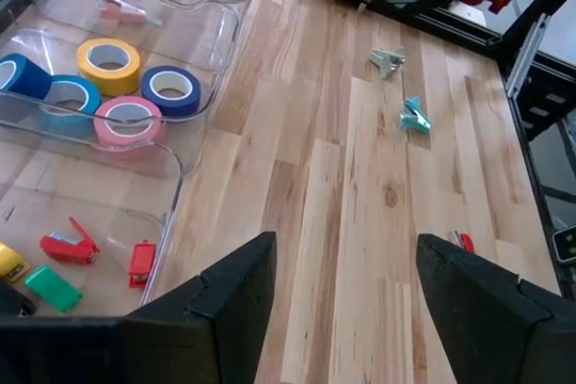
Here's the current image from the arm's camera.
Prompt: What's the actual width across the tape at (162,78)?
Options: 3.7 cm | 2.2 cm | 6.3 cm
Response: 6.3 cm

